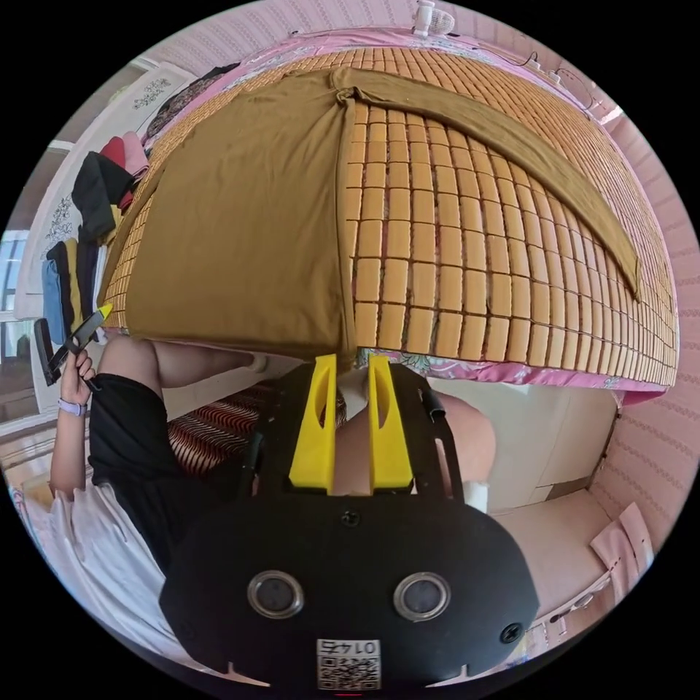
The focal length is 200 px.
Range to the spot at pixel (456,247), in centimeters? 14.9 centimeters
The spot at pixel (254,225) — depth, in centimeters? 18.5 centimeters
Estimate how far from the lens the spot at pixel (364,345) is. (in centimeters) 17.7 centimeters
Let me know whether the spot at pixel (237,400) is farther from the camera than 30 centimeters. yes
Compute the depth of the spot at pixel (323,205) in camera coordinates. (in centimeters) 16.6 centimeters
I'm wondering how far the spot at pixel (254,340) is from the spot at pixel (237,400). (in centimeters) 37.3 centimeters
